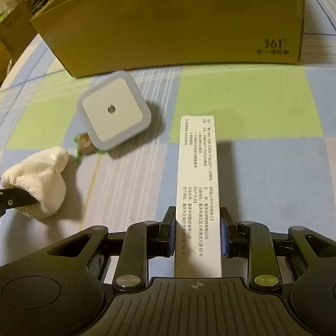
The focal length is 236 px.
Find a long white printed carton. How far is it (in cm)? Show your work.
Pixel: (199, 171)
Edges: (176, 196), (218, 196)
Span in the image = 218 - 176 = 42 px
True span ≈ 2.3 cm
Depth = focal length × true span / span in the image = 236 × 2.3 / 42 = 12.9 cm
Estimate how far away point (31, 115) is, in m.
0.314
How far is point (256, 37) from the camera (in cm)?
22.2
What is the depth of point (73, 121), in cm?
27.6
